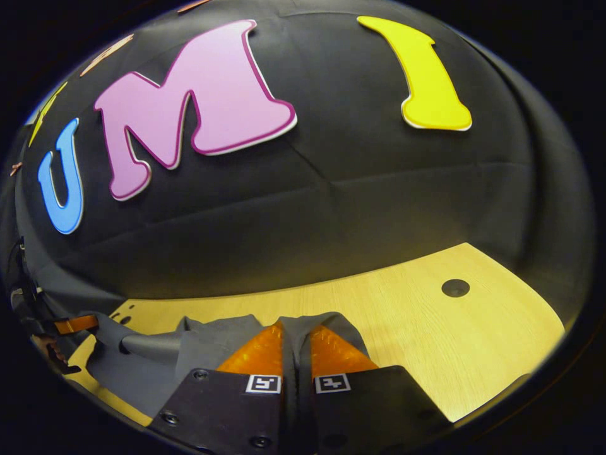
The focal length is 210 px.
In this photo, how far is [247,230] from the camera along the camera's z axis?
1.073 feet

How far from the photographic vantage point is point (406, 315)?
0.27 metres

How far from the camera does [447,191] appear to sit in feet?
0.99

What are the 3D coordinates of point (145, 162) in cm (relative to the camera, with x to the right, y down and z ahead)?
(-25.4, -12.5, 24.0)

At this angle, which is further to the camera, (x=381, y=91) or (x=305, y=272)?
(x=305, y=272)

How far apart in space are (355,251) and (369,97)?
0.30 metres

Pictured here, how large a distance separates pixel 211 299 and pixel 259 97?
0.50m

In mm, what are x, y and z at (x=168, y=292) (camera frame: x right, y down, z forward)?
(-364, 201, 437)

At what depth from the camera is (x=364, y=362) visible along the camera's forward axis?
0.255ft

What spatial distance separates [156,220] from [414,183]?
0.46 meters

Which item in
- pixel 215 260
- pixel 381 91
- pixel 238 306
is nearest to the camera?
pixel 381 91

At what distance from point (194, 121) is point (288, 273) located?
352 millimetres

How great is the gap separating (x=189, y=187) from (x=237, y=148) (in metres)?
0.10

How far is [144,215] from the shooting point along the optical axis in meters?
0.29

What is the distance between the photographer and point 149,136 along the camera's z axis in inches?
8.62

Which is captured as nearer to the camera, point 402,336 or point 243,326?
point 402,336

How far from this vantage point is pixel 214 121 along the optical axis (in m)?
0.23

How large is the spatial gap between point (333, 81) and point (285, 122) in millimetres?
99

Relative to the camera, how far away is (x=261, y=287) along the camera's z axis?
1.382 ft

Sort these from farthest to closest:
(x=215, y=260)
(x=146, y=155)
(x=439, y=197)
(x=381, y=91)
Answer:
1. (x=215, y=260)
2. (x=439, y=197)
3. (x=146, y=155)
4. (x=381, y=91)

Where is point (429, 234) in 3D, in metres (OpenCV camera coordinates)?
(0.262, 0.015, 0.361)

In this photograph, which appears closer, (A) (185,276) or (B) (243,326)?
(B) (243,326)

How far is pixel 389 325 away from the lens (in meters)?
0.26
